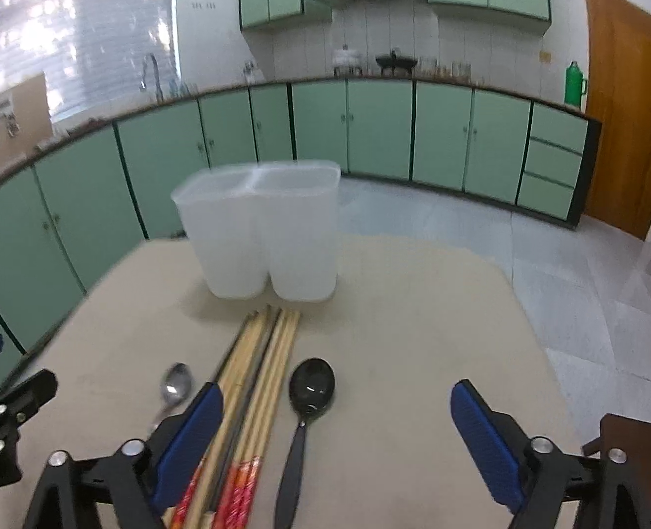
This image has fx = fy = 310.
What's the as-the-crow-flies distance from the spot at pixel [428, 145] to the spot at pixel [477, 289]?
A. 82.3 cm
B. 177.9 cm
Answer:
B
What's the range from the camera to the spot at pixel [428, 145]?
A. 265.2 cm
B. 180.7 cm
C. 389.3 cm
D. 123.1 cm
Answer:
B
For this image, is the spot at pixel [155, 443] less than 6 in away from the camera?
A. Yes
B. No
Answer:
A
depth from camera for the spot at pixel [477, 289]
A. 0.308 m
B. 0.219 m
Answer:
A
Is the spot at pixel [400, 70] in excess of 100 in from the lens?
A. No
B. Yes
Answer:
A
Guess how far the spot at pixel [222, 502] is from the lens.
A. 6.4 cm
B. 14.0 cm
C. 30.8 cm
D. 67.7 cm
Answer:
B
